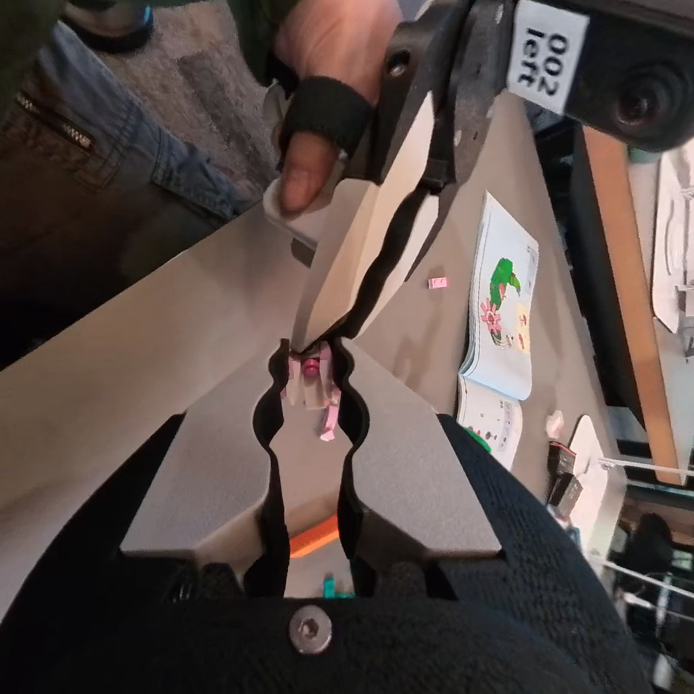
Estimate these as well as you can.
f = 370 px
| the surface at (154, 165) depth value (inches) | 10.8 |
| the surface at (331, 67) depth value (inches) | 6.3 |
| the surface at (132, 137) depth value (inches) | 10.4 |
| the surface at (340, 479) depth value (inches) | 10.5 |
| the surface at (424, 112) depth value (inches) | 5.6 |
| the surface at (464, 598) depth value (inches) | 2.2 |
